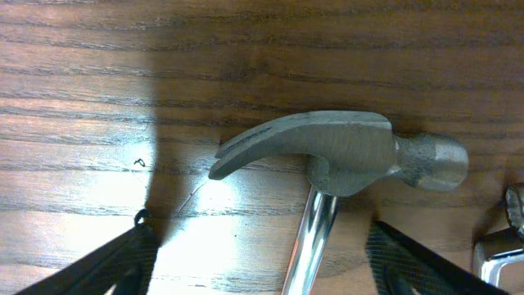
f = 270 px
In which direction and by how much should the end effector translate sideways to align with the hammer? Reply in plain English.
Answer: It comes to 1.0 in right.
